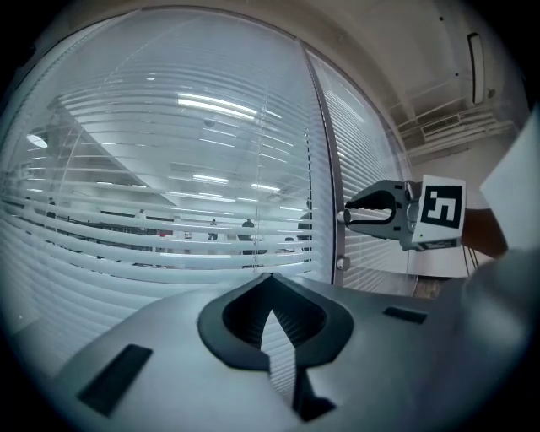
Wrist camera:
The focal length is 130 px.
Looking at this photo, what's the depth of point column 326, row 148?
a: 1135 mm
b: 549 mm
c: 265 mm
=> c: 265 mm
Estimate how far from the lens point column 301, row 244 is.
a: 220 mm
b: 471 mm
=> a: 220 mm
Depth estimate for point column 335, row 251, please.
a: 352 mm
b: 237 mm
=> b: 237 mm
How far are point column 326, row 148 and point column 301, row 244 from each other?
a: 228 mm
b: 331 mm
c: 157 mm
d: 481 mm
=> a: 228 mm
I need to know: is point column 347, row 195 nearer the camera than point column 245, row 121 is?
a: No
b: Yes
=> a: No
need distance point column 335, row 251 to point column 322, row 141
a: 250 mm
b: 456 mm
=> a: 250 mm
